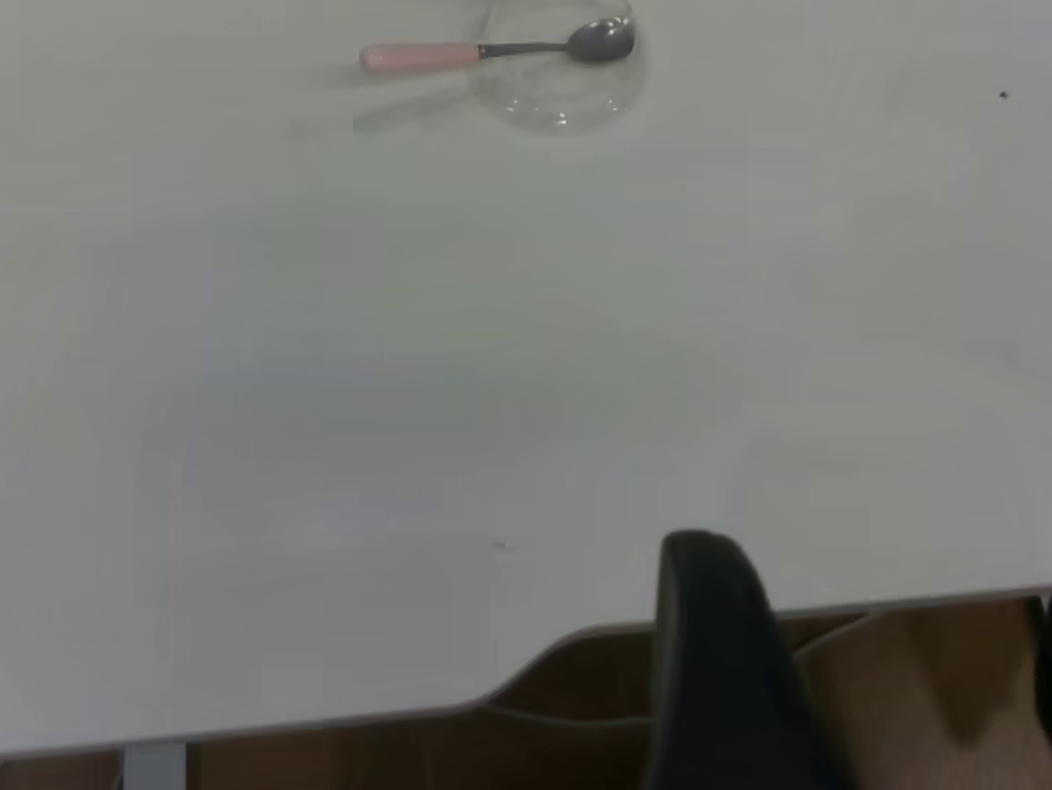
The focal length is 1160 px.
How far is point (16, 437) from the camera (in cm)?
48.7
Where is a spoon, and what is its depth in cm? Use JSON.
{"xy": [602, 40], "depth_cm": 57.5}
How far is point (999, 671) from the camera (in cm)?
127.5
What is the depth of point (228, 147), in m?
0.551
